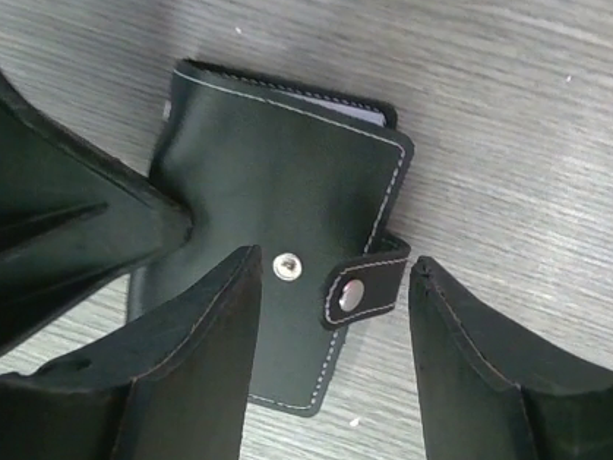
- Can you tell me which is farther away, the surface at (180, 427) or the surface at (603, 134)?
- The surface at (603, 134)
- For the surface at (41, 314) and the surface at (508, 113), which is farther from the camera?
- The surface at (508, 113)
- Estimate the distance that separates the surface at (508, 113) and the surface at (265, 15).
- 3.3 in
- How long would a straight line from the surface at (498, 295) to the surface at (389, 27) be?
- 3.8 in
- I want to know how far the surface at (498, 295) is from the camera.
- 7.6 in
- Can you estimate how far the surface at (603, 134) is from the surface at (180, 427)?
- 6.1 in
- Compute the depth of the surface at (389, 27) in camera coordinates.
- 6.9 in
